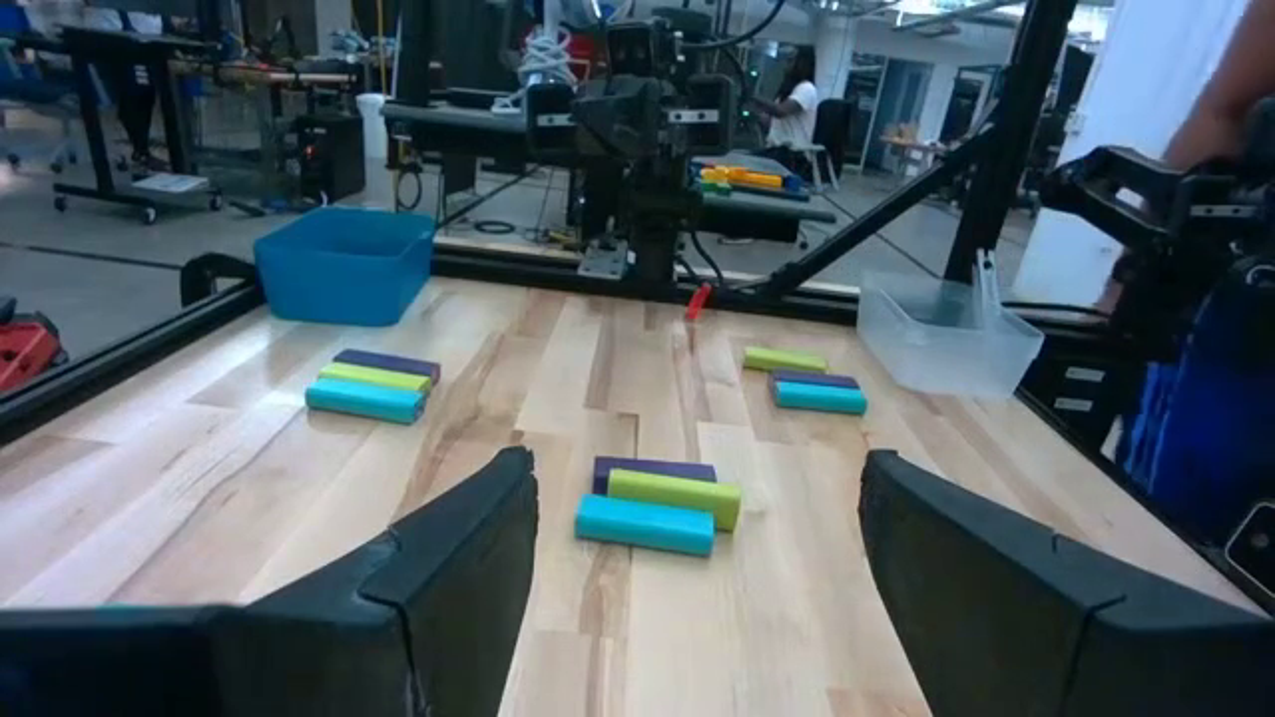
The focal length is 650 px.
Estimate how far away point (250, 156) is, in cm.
423.4
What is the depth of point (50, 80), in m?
3.584
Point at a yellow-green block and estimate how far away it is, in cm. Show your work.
Location: (714, 498)
Edges: (608, 490), (739, 509)
Apparent size = √((739 - 608)² + (509 - 490)²) = 132 px
Physical size ≈ 7.5 cm
Depth = focal length × physical size / apparent size = 650 × 7.5 / 132 = 36.9 cm
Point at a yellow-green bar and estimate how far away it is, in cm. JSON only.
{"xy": [767, 359], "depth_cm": 59.6}
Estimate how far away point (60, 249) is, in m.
3.085
